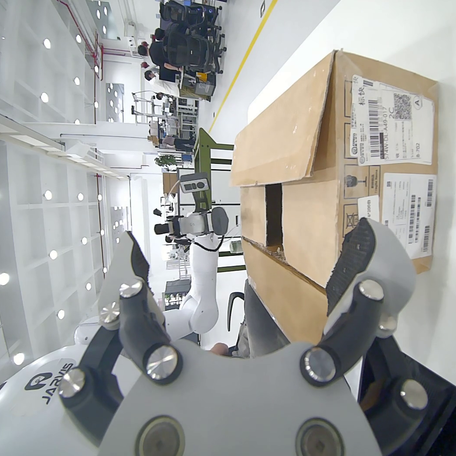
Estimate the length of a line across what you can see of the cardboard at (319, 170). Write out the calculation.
Actual size ≈ 34.4 cm
Edges: (251, 240), (416, 74)
Size in pixels = √((416 − 251)² + (240 − 74)²) = 234 px
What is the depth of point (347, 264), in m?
0.088
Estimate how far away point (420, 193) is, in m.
0.233
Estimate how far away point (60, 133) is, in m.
4.854
